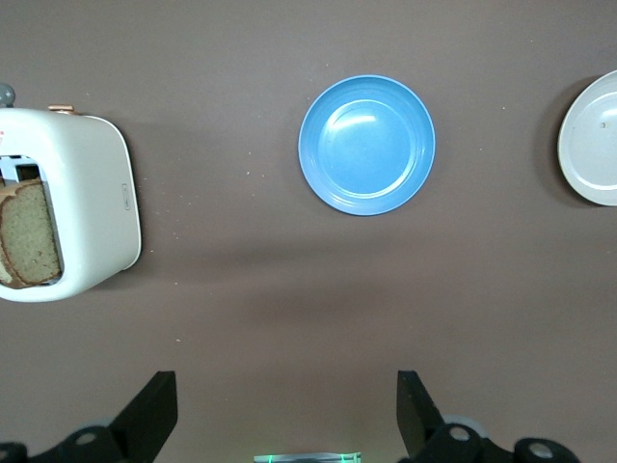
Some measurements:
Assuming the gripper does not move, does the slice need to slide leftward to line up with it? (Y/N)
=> N
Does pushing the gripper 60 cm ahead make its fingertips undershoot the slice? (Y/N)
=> N
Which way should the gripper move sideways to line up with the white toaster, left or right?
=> left
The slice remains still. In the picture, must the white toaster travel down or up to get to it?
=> down
